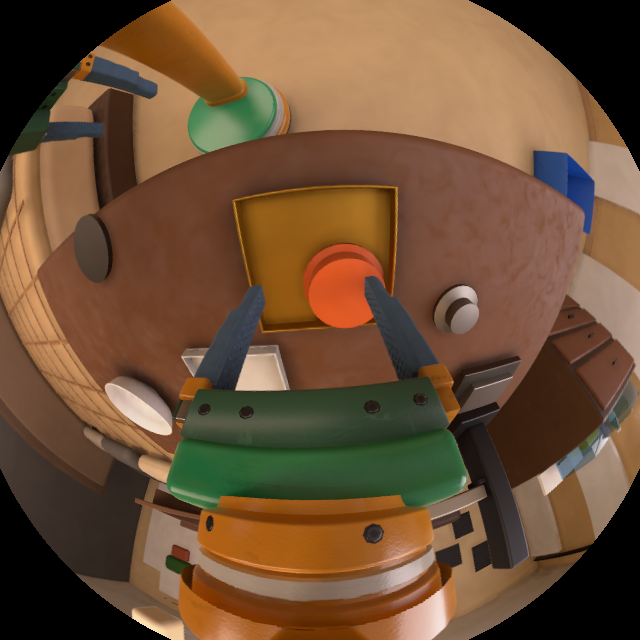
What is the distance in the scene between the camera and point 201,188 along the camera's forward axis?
0.156m

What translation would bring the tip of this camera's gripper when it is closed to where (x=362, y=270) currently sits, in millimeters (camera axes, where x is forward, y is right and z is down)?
(2, 40, -16)

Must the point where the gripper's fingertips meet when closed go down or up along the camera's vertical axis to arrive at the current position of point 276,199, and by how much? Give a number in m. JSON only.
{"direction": "up", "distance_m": 0.081}

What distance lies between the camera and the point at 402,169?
0.501 ft

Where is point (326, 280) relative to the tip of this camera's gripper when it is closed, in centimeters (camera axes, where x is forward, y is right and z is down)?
(0.7, 1.0, -0.8)

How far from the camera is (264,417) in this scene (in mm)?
55

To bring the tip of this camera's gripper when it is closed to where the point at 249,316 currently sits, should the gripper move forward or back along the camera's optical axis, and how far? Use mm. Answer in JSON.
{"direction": "back", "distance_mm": 37}

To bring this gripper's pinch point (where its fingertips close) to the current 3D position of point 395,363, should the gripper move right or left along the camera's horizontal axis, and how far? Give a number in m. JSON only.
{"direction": "right", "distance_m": 0.043}

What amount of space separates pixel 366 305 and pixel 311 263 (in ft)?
0.207

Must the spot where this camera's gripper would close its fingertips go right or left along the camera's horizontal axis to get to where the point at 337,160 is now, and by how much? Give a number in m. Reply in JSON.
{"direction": "right", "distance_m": 0.020}

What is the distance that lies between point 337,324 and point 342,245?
0.239ft

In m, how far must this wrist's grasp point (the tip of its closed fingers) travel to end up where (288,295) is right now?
0.057

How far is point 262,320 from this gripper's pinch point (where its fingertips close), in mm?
84

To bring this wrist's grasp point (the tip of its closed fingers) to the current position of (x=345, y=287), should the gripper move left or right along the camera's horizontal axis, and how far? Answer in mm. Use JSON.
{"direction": "right", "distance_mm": 26}

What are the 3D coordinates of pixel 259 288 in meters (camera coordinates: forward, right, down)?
(0.156, -0.046, -0.024)

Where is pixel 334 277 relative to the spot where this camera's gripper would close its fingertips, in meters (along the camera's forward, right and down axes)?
(0.005, 0.017, -0.011)

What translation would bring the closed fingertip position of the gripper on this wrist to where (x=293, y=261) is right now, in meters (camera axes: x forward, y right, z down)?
(0.030, -0.020, -0.032)

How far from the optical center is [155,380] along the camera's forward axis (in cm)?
31.3

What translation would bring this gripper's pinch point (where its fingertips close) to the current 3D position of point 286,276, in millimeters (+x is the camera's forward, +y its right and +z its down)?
(38, -28, -19)

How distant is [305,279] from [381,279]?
0.233 ft
